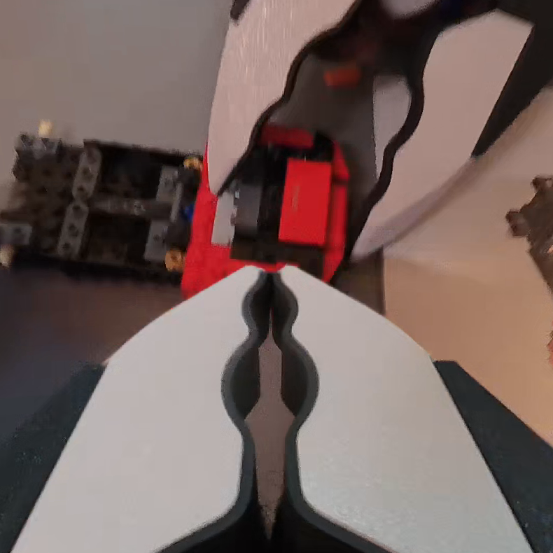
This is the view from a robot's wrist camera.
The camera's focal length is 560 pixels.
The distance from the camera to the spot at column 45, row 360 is 7.9 in.
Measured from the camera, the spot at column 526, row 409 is 7.9 in away.
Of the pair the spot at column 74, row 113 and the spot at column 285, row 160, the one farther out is the spot at column 74, row 113.
